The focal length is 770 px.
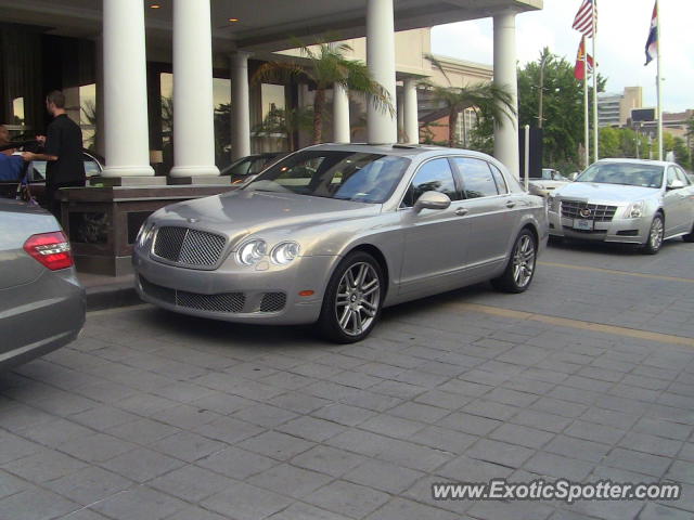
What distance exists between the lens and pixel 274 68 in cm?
1384

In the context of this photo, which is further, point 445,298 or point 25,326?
point 445,298

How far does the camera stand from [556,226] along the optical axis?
43.5 ft

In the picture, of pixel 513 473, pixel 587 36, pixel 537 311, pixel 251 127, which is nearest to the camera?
pixel 513 473

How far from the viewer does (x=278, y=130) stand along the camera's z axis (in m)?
23.7

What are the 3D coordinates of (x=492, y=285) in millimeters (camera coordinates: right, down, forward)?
(1675, 293, 8812)

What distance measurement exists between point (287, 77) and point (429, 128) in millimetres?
11190

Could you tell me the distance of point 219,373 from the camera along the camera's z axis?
17.5 feet

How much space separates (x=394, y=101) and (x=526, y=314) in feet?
23.7

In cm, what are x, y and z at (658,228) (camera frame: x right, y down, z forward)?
(529, -54, 1303)

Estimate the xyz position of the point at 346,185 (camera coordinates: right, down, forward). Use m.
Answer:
(0.00, -0.68, 6.99)

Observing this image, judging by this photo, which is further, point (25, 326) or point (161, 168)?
point (161, 168)

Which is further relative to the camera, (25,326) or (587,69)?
(587,69)

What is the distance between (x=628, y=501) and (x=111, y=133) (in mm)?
7327

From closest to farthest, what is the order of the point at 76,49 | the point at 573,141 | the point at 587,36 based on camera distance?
the point at 76,49 < the point at 587,36 < the point at 573,141

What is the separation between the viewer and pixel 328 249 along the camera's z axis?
233 inches

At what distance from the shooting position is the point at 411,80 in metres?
25.4

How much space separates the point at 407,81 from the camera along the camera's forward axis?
25.5 meters

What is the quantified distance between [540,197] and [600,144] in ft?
225

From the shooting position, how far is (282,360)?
5707mm

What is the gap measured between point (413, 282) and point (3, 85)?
14623 mm

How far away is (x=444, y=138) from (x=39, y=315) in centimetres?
3352

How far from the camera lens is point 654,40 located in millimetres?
32656
